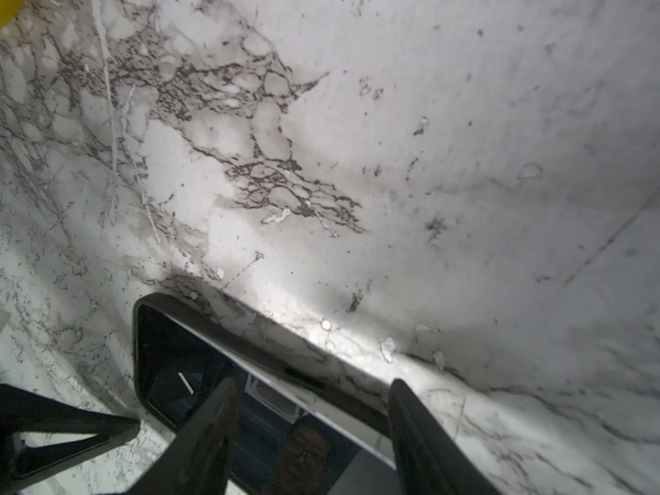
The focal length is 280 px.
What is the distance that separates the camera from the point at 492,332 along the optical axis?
3.95 inches

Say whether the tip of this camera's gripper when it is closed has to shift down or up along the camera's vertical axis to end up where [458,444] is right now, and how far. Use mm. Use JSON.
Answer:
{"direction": "down", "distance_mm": 22}

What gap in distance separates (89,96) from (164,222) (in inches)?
3.42

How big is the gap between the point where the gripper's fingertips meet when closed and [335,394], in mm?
31

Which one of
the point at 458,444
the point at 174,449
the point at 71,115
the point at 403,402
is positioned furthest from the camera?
the point at 71,115

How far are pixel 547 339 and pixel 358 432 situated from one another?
0.074 metres

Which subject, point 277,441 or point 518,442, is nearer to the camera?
point 518,442

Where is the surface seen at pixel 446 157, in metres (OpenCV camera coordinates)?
(0.040, -0.029, 0.096)

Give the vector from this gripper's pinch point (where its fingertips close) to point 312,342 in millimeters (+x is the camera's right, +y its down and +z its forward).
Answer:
(-1, -7, 30)

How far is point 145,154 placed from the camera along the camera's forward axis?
143 mm

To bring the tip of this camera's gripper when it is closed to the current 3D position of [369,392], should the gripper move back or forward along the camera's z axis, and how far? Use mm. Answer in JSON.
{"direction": "forward", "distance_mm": 24}

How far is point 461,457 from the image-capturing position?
0.065 meters

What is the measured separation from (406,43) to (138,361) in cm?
19.6

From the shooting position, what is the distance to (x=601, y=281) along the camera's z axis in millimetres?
88

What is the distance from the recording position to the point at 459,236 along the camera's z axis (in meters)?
0.099

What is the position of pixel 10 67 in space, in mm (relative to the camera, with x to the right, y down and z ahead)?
(-221, -117, 174)

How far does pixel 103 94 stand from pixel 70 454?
0.203 m

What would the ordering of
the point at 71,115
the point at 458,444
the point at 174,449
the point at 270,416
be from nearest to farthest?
the point at 174,449
the point at 458,444
the point at 270,416
the point at 71,115

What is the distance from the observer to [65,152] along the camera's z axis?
167mm

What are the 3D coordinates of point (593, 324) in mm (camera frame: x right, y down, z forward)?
(80, 22, 91)

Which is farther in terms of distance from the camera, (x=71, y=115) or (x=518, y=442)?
(x=71, y=115)

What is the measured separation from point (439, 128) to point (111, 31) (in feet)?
0.574

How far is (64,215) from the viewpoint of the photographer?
178 mm

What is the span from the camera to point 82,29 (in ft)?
0.477

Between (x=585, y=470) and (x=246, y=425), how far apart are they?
134 millimetres

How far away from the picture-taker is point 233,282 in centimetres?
13.6

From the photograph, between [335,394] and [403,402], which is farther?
[335,394]
